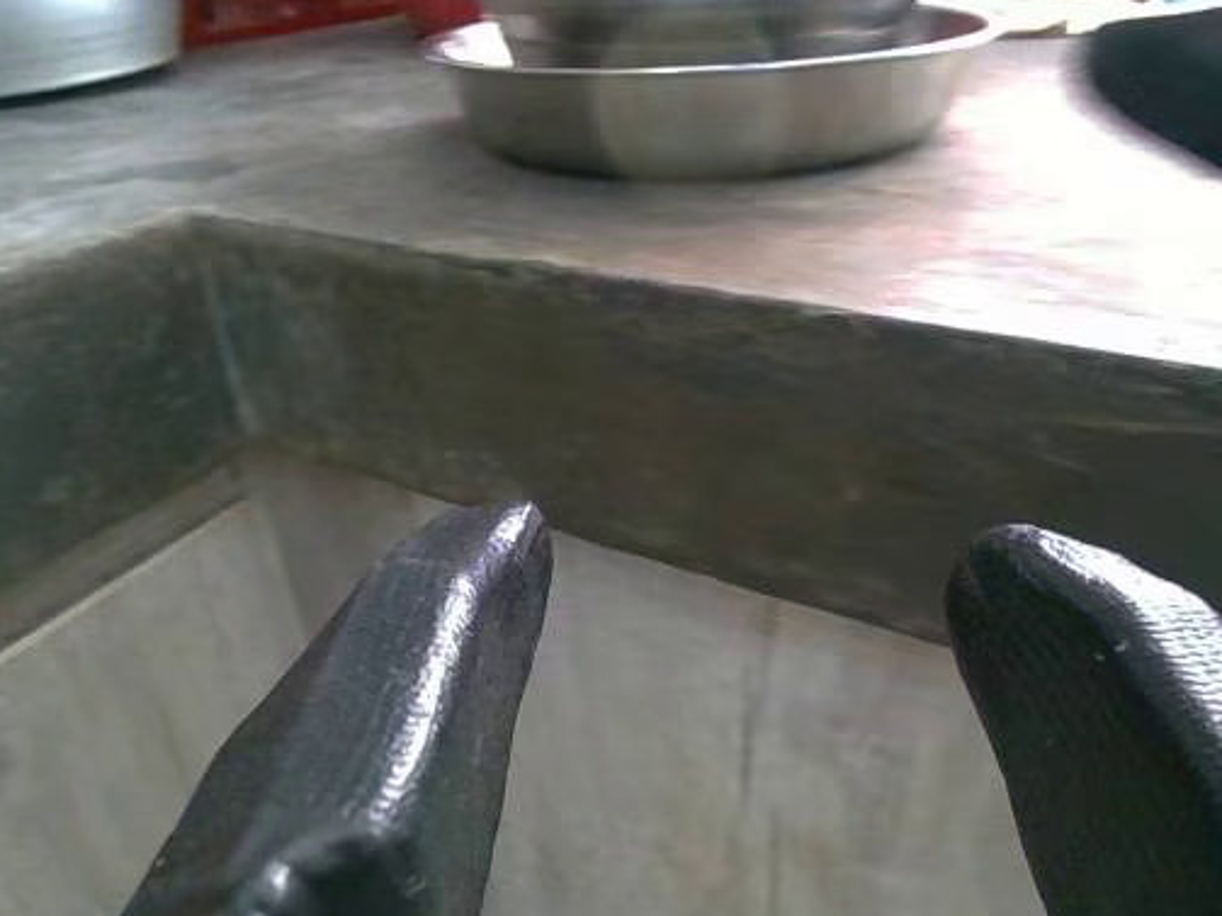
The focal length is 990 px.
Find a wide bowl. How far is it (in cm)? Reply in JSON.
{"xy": [836, 6], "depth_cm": 27.8}
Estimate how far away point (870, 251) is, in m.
0.229
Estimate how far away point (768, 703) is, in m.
0.299
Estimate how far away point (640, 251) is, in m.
0.234
